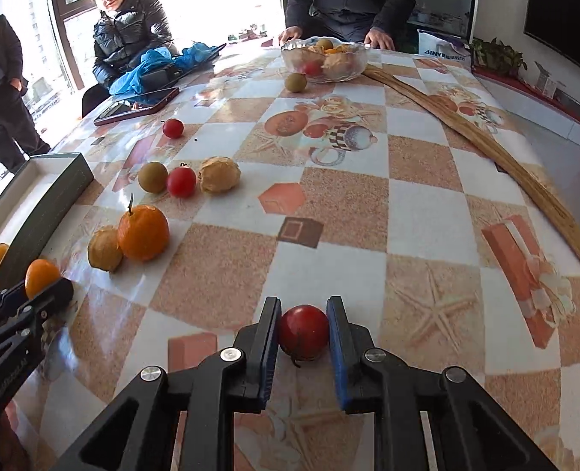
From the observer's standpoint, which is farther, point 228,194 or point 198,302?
point 228,194

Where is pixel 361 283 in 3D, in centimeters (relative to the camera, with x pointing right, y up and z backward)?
(3.8, -2.5, -13.4)

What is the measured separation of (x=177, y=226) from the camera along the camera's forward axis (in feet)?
0.561

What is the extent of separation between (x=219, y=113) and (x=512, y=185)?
30.8 centimetres

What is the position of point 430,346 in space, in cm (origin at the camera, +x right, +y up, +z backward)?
(6.8, -5.5, -10.8)

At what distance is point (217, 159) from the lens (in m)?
0.175

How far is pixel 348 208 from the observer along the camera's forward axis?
166mm

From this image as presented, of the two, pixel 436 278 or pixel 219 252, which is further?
pixel 219 252

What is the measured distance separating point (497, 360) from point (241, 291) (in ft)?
0.476

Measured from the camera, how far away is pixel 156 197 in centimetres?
19.3

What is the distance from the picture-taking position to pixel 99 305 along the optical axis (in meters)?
0.137

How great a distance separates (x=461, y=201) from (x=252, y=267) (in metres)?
0.152

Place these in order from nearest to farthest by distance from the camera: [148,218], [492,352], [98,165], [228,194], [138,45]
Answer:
[492,352], [148,218], [228,194], [98,165], [138,45]

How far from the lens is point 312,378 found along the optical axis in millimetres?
107

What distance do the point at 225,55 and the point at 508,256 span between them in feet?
1.972

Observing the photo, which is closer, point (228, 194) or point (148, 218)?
point (148, 218)

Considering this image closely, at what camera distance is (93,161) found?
0.838 feet

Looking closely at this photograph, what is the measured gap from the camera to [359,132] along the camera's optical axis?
22.0 cm

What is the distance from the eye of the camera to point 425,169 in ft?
0.606

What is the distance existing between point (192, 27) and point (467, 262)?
1.659 metres

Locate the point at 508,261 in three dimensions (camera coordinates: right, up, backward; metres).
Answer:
(0.141, -0.017, -0.127)

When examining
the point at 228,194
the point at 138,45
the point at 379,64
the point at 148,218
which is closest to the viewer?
the point at 148,218

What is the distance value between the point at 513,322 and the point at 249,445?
154 millimetres
